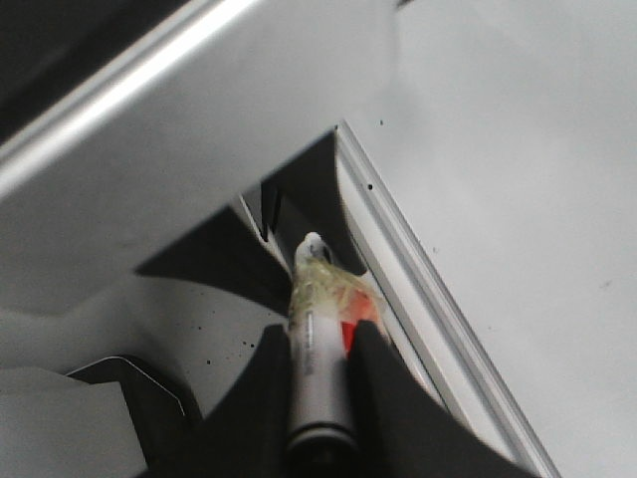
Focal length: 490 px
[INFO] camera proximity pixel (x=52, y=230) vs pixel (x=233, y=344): pixel (x=52, y=230)
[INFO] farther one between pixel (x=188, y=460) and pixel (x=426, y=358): pixel (x=426, y=358)
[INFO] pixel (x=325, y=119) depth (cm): 7.1
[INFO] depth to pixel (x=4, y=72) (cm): 4.7
